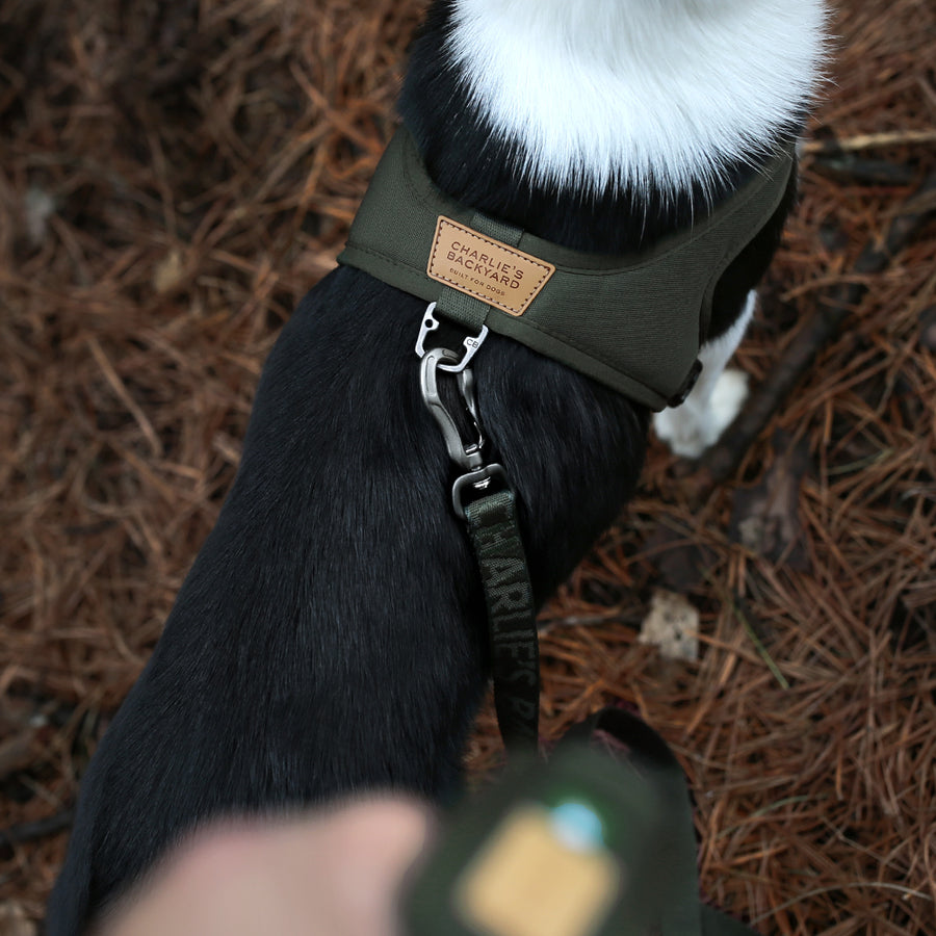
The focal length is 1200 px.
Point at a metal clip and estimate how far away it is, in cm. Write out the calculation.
Location: (450, 429)
Endpoints: (434, 349), (463, 518)
Size in the image = √((463 − 434)² + (518 − 349)²) = 171 px
Physical size ≈ 7.9 cm
Distance from the camera = focal length × physical size / size in the image = 1200 × 7.9 / 171 = 55.4 cm
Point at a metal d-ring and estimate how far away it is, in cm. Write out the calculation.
Location: (467, 342)
Endpoints: (421, 326), (473, 356)
Size in the image = √((473 − 421)² + (356 − 326)²) = 60 px
Physical size ≈ 2.8 cm
Distance from the camera = focal length × physical size / size in the image = 1200 × 2.8 / 60 = 56.0 cm
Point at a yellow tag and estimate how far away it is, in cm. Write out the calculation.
Location: (486, 267)
Endpoints: (433, 243), (539, 291)
Size in the image = √((539 − 433)² + (291 − 243)²) = 116 px
Physical size ≈ 5.5 cm
Distance from the camera = focal length × physical size / size in the image = 1200 × 5.5 / 116 = 56.9 cm
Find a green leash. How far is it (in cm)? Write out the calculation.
Location: (491, 542)
Endpoints: (432, 305), (535, 748)
Size in the image = √((535 − 432)² + (748 − 305)²) = 455 px
Physical size ≈ 21.3 cm
Distance from the camera = focal length × physical size / size in the image = 1200 × 21.3 / 455 = 56.2 cm
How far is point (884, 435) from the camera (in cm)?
79.5
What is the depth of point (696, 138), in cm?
57.7
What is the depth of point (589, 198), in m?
0.570
